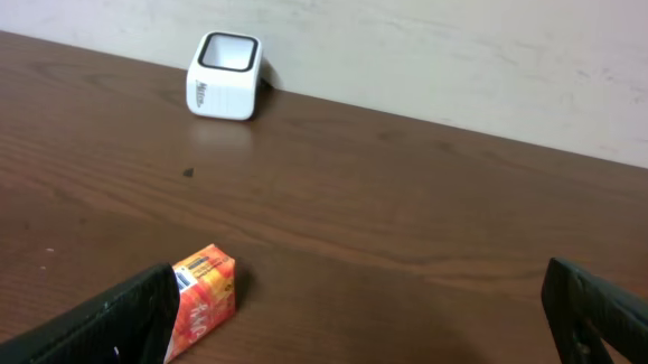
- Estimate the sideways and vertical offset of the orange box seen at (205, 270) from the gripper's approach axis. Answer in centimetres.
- left by 9 centimetres, then down by 8 centimetres
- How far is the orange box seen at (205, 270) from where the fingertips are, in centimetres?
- 16 centimetres
